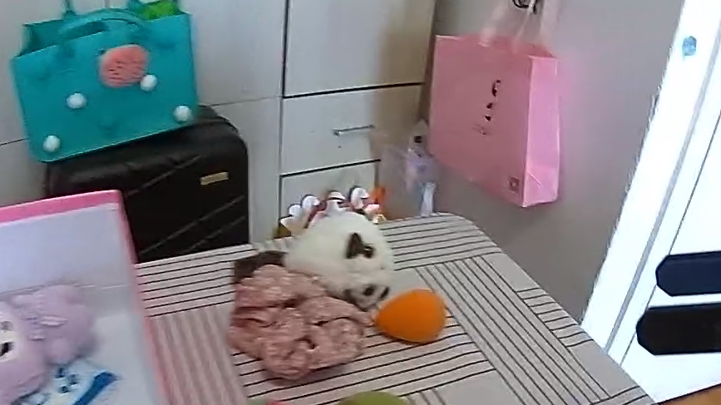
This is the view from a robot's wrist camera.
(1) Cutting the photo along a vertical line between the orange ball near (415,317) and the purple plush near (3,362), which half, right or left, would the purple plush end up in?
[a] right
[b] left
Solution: [b] left
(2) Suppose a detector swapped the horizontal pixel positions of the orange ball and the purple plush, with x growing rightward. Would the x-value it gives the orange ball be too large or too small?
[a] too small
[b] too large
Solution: [a] too small
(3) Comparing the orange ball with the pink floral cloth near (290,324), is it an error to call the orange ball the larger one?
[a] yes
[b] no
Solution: [a] yes
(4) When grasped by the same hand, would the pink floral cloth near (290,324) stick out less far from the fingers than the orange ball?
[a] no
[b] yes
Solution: [a] no
